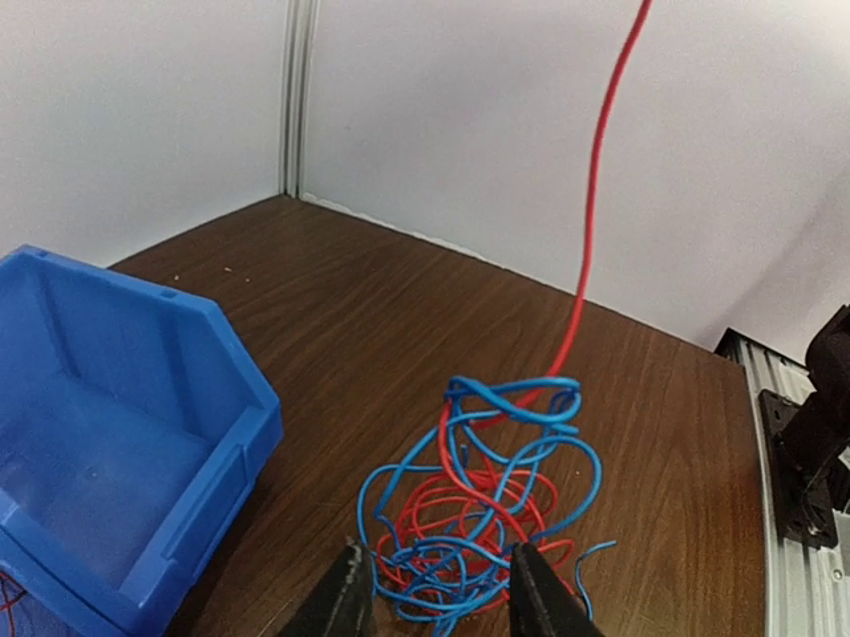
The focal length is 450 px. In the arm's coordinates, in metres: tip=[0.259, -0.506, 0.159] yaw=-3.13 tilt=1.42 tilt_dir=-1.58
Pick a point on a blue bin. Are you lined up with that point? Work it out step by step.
Blue bin: at (140, 414)
Where the gripper would land if it went straight down: below the picture
Offset right in the picture ≈ -0.201 m
Offset up in the picture ≈ 0.146 m
Picture right, in the arm's axes = (cos(yaw), sin(yaw)) = (cos(-3.13), sin(-3.13)) = (-1.000, -0.012)
Picture up, in the arm's axes = (-sin(yaw), cos(yaw)) = (0.012, -1.000)
Move = offset right × picture right + offset up × picture up = -0.201 × (-1.000, -0.012) + 0.146 × (0.012, -1.000) = (0.203, -0.144) m
New position = tip + move = (0.259, -0.506) + (0.203, -0.144) = (0.462, -0.650) m
Distance to move = √(0.203² + (-0.144)²) = 0.249 m
Lined up (within 0.02 m)? 0.249 ≥ 0.02, so no
